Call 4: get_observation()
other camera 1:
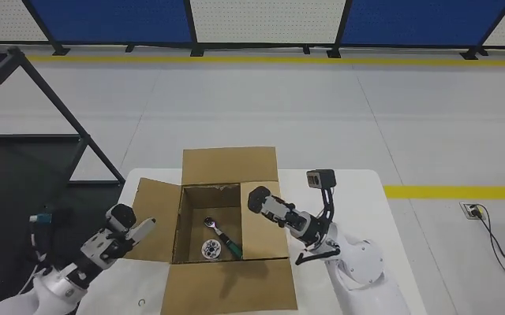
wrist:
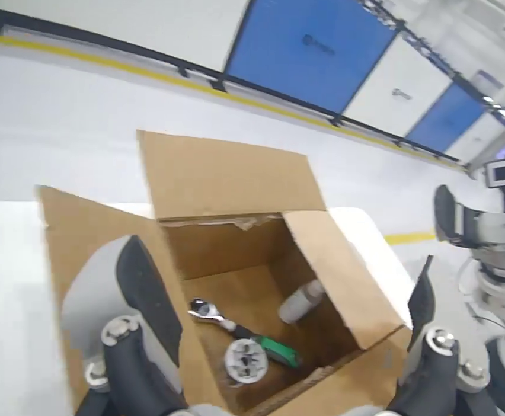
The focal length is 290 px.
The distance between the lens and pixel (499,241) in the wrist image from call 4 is 10.2 in.
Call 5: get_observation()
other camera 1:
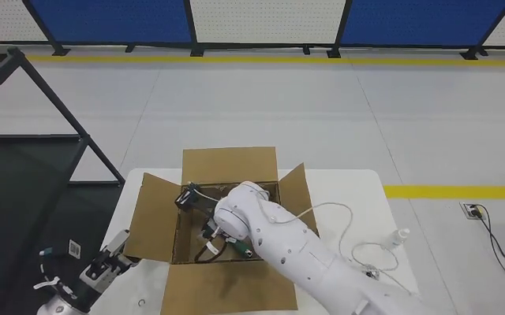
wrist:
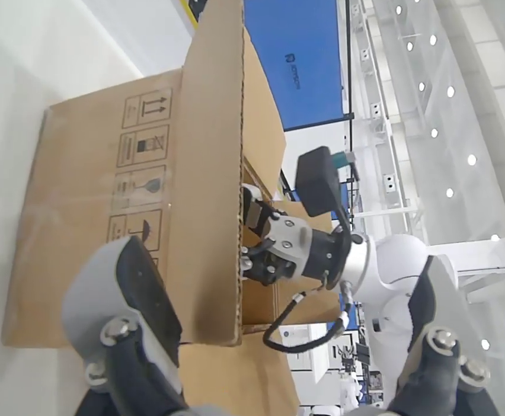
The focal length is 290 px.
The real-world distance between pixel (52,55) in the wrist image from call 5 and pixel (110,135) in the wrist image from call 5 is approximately 6.1 in.
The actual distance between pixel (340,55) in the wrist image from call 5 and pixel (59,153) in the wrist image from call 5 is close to 106.9 in.
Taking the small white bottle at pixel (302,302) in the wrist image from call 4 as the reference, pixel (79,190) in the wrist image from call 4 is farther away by 34.2 in.
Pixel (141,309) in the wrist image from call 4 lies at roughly 3.4 in from the camera.
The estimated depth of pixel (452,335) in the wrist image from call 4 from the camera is 2.9 in.
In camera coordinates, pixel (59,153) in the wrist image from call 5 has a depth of 11.1 in.
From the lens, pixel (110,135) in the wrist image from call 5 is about 10.5 in away.
